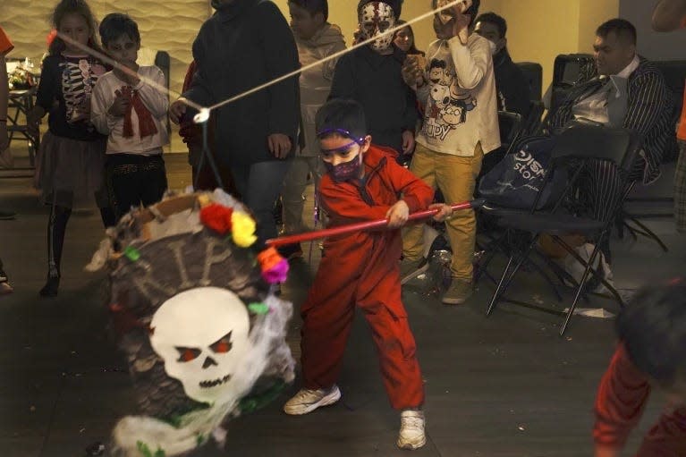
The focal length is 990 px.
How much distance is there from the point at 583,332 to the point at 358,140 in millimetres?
1701

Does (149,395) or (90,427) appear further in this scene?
(90,427)

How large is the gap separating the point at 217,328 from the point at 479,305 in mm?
2608

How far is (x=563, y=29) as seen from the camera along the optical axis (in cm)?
765

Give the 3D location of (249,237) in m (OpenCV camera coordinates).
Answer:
(-0.22, 0.02, 2.35)

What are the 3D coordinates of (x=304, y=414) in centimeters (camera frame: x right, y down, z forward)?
(-13, 64, 340)

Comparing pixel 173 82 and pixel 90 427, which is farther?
pixel 173 82

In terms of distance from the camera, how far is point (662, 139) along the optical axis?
17.1 ft

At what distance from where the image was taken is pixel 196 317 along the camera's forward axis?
2277 millimetres

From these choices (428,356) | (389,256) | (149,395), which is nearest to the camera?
(149,395)

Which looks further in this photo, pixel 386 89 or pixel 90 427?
pixel 386 89

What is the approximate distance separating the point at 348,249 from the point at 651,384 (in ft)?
5.11

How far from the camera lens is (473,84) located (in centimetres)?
452

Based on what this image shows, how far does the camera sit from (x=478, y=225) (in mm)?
5824

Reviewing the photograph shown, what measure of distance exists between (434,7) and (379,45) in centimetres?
34

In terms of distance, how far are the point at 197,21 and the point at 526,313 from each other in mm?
7040

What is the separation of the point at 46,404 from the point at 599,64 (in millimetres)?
3196

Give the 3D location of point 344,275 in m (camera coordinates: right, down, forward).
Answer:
(0.01, 0.15, 3.20)

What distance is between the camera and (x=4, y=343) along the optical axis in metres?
4.18

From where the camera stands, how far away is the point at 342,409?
11.4 ft

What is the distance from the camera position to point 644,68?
4969 millimetres

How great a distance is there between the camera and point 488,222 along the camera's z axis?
5.77m

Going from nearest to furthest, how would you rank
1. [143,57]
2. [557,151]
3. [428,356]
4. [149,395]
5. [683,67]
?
[149,395]
[428,356]
[557,151]
[683,67]
[143,57]
